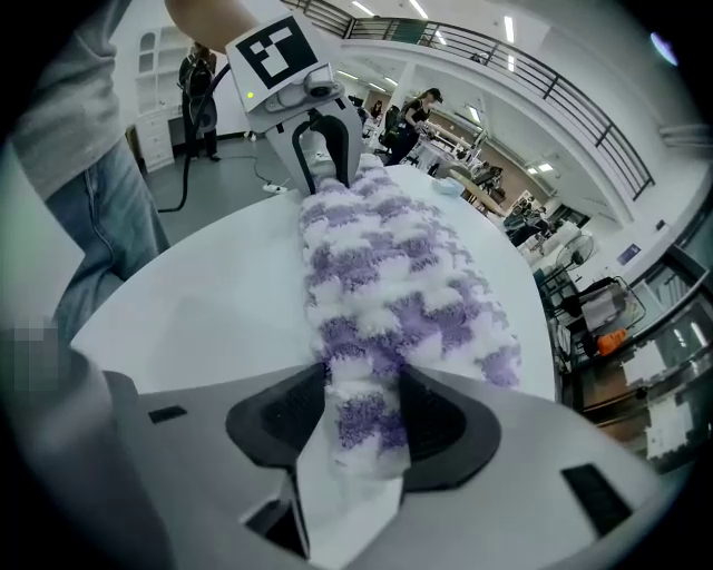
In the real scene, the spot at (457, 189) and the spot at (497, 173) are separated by 2767 millimeters, point to point.
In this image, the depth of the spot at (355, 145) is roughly 170 millimeters.
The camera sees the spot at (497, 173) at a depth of 1913 millimeters.
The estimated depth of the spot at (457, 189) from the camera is 458 millimeters.
